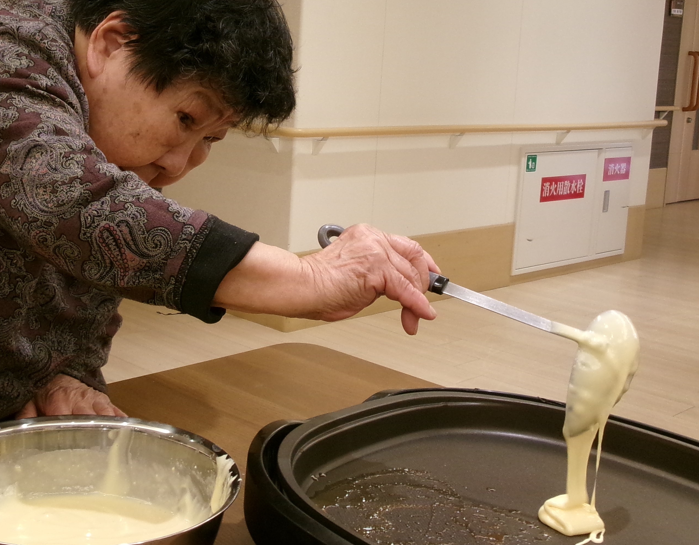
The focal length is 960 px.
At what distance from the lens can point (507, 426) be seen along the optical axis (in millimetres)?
1175

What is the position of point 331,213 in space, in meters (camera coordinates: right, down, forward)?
(-0.08, -0.27, 4.40)

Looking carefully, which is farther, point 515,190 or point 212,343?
point 515,190

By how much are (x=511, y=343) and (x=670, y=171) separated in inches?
214

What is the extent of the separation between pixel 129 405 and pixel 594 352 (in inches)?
23.4

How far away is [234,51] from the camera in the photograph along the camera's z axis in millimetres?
1070

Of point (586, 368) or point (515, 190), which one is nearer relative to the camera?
point (586, 368)

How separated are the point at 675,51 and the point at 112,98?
27.1 feet

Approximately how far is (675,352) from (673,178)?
520 centimetres

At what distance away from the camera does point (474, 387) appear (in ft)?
11.4

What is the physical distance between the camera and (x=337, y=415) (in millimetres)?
1054

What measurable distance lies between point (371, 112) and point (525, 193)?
1378mm

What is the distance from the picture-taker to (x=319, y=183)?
4.29 m

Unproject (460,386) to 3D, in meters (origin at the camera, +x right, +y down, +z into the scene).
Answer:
(0.41, 0.42, 3.59)

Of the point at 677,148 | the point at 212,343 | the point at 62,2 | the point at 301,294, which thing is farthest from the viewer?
the point at 677,148

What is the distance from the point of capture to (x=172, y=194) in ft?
15.8

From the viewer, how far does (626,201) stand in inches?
250

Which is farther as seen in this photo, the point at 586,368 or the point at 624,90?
the point at 624,90

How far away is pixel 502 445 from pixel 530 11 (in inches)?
176

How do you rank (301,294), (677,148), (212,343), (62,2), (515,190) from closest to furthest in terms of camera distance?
(301,294)
(62,2)
(212,343)
(515,190)
(677,148)

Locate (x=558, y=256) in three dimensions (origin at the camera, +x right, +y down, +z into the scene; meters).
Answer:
(1.26, -0.10, 5.85)

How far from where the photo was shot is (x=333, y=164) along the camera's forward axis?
4344mm

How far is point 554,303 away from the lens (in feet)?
16.9
